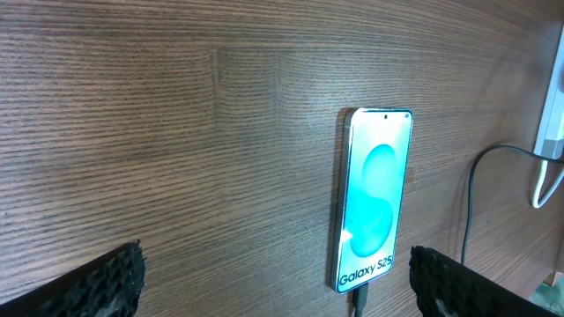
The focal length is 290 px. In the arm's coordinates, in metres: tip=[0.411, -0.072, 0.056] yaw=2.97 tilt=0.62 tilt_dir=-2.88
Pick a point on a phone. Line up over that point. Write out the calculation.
Phone: at (376, 140)
Going straight down, the gripper lands at: (208, 198)
Offset right in the picture ~ 0.123 m
Offset up in the picture ~ 0.024 m
Picture right, in the arm's axes = (cos(yaw), sin(yaw)) = (cos(2.97), sin(2.97)) = (-0.985, 0.171)
Picture up, in the arm's axes = (-sin(yaw), cos(yaw)) = (-0.171, -0.985)
Move = offset right * picture right + offset up * picture up = 0.123 * (-0.985, 0.171) + 0.024 * (-0.171, -0.985) = (-0.125, -0.003) m
Target = tip + move = (0.411, -0.072) + (-0.125, -0.003) = (0.286, -0.075) m
Distance to move = sqrt((-0.125)**2 + (-0.003)**2) = 0.125 m
Lined up before moving (within 0.02 m)? 0.125 >= 0.02, so no
